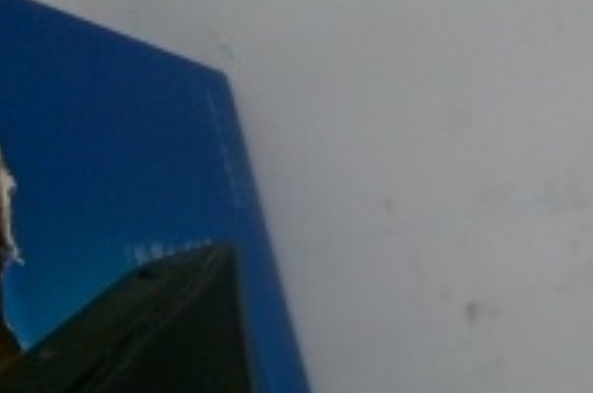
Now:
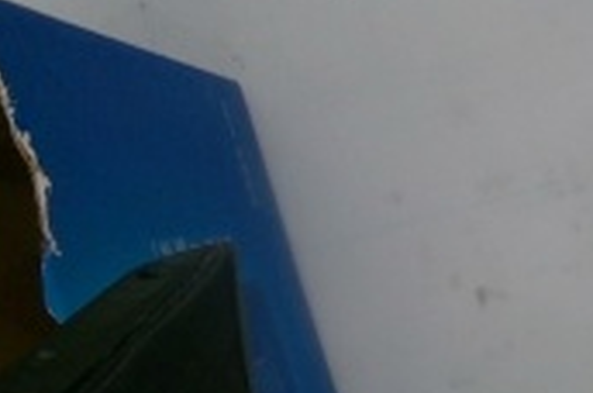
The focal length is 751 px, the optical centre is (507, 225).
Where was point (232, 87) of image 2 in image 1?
[219, 79]
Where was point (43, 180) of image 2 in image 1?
[6, 180]
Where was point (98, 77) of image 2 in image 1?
[74, 65]
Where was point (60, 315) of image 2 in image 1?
[18, 328]
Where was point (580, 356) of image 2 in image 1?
[572, 379]
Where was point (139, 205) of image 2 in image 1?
[113, 206]
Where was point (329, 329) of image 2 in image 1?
[309, 338]
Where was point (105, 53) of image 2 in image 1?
[83, 39]
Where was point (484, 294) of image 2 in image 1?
[474, 310]
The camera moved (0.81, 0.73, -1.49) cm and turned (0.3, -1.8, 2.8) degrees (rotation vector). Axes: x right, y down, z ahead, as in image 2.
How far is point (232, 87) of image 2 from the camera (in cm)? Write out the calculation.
Same point in image 1: (219, 79)
Lens distortion: small
With the camera's turn undone = (219, 79) rotated by (-0.3, 1.8, -2.8) degrees = (239, 98)
Parallax in y = 98 - 87 = 11 px
Pixels from centre = 98 - 225 = -127 px
Depth = (focal length × move down - pixels from centre × move ahead) / parallax = (751 × 0.73 - (-127) × (-1.49)) / 11 = (548.23 - 189.23) / 11 = 359 / 11 = 32.6 cm
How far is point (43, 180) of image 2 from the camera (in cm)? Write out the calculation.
Same point in image 1: (6, 180)
Lens distortion: too large to triangulate
Depth by eye ≈ 18.9 cm
